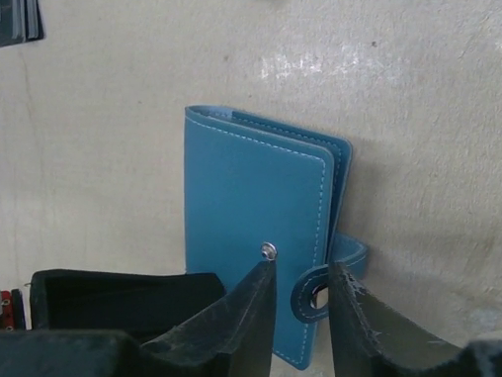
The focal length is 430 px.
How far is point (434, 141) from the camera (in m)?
0.155
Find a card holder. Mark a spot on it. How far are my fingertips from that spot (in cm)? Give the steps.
Where the fingertips would meet: at (299, 275), depth ≈ 14.8 cm
Card holder: at (267, 168), depth ≈ 16.4 cm
Ahead = object depth − fingertip depth = 16.4 − 14.8 = 1.6 cm
Right of the fingertips ≈ -1.3 cm
Down from the fingertips ≈ -3.8 cm
Distance = √(ahead² + right² + down²) = √(1.6² + (-1.3)² + (-3.8)²) = 4.3 cm
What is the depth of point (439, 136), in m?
0.154
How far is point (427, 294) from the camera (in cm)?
17.1
